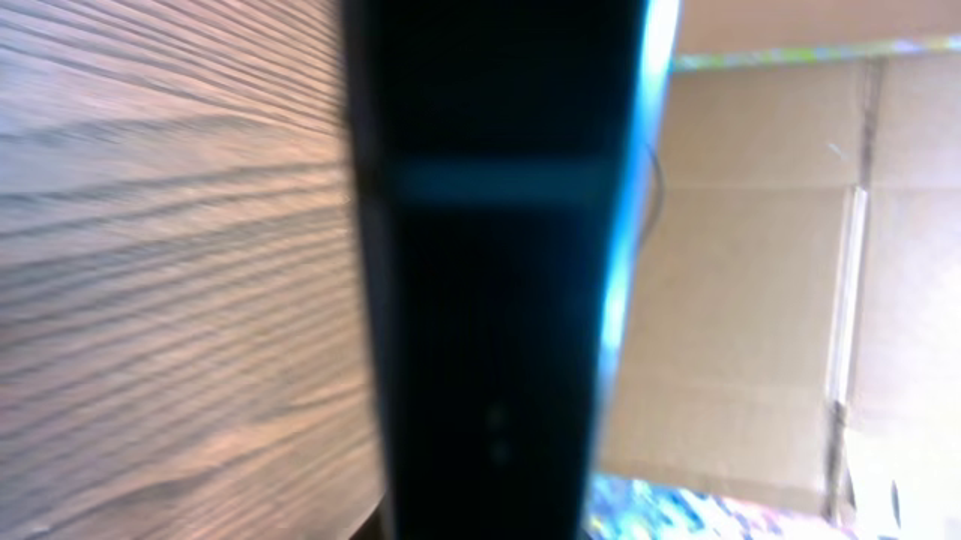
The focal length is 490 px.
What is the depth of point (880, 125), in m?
0.784
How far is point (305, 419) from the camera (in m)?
0.226
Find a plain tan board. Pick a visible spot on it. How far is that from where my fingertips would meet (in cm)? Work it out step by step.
Where the fingertips would meet: at (476, 444), depth ≈ 9.5 cm
Plain tan board: at (762, 125), depth ≈ 84.5 cm
Forward = object depth − fingertip depth = 84.5 − 9.5 = 75.0 cm
Right of the fingertips ≈ 49.0 cm
Down from the fingertips ≈ -28.9 cm
Total distance = √(forward² + right² + down²) = √(75.0² + 49.0² + (-28.9)²) = 94.1 cm
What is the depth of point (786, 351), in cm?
86.5
